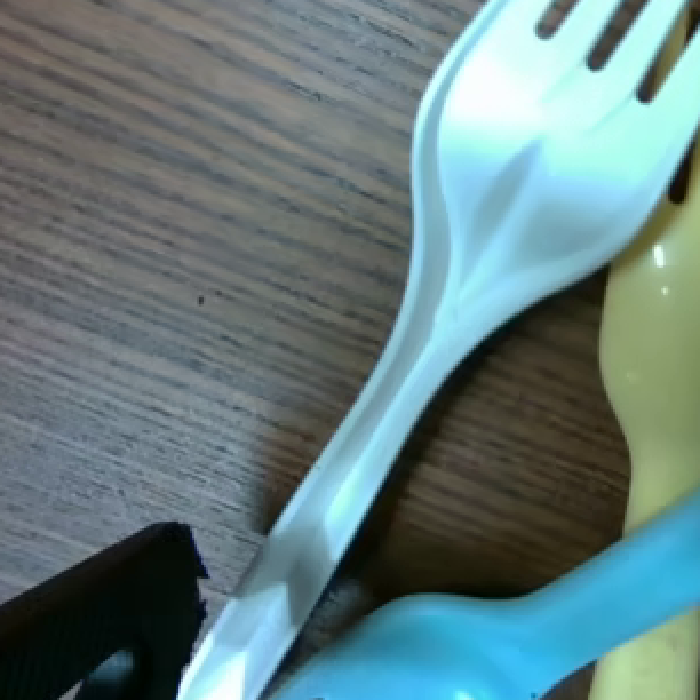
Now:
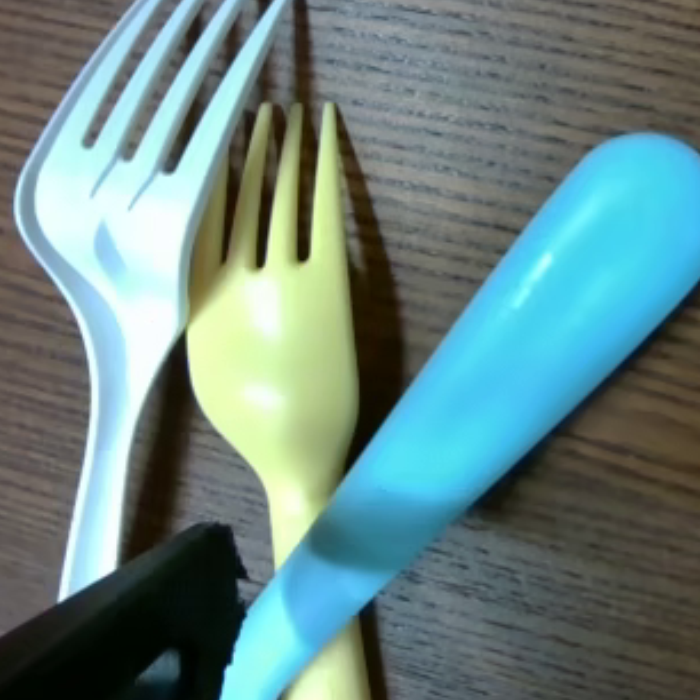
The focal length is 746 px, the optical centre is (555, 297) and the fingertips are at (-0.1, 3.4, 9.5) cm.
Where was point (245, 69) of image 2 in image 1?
out of view
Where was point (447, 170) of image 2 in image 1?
out of view
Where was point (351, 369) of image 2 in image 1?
out of view
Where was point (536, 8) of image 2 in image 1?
out of view
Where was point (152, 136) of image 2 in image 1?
[632, 45]
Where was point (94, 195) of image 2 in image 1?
[544, 104]
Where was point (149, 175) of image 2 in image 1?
[624, 97]
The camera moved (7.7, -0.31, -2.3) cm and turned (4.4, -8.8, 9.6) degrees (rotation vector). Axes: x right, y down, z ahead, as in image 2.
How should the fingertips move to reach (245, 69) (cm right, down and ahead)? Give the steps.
Same point in image 1: out of view, so can't triangulate
Estimated depth ~ 10.8 cm
Right of the camera = (x - centre x) * depth / focal length = (245 - 555) * 10.8 / 746 = -4.5 cm
Down from the camera = (y - centre y) * depth / focal length = (69 - 297) * 10.8 / 746 = -3.3 cm
From the fingertips = (right, down, depth) - fingertips = (-4.5, -3.3, 10.8) - (-0.1, 3.4, 9.5) = (-4.4, -6.7, 1.3) cm
Between the fingers? no
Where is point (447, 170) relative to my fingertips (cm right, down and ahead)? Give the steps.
Same point in image 1: out of view, so can't triangulate
Estimated depth ~ 11.0 cm
Right of the camera = (x - centre x) * depth / focal length = (447 - 555) * 11.0 / 746 = -1.6 cm
Down from the camera = (y - centre y) * depth / focal length = (170 - 297) * 11.0 / 746 = -1.9 cm
From the fingertips = (right, down, depth) - fingertips = (-1.6, -1.9, 11.0) - (-0.1, 3.4, 9.5) = (-1.5, -5.3, 1.5) cm
Between the fingers? no
